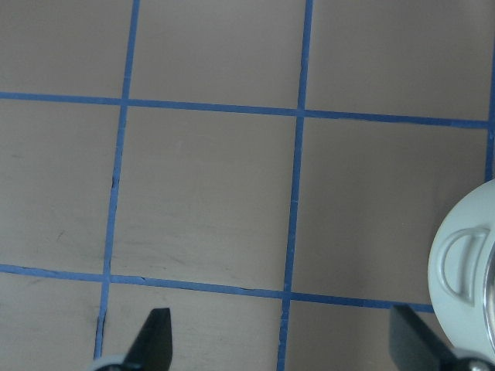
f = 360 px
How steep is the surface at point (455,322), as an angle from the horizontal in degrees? 85
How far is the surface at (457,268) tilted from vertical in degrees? 37
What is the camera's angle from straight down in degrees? 6
